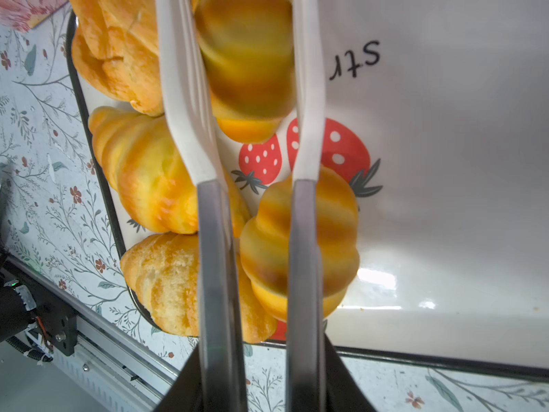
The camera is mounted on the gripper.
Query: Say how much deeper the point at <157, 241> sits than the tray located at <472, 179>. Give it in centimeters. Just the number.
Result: 4.7
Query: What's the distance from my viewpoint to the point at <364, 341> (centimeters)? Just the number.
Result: 15.2
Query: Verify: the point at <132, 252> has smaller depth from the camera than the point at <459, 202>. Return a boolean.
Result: false
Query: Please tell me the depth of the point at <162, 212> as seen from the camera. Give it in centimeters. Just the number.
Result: 14.3
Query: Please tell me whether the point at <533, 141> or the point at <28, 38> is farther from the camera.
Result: point at <28, 38>
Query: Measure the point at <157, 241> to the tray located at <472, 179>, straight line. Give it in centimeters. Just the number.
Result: 19.6
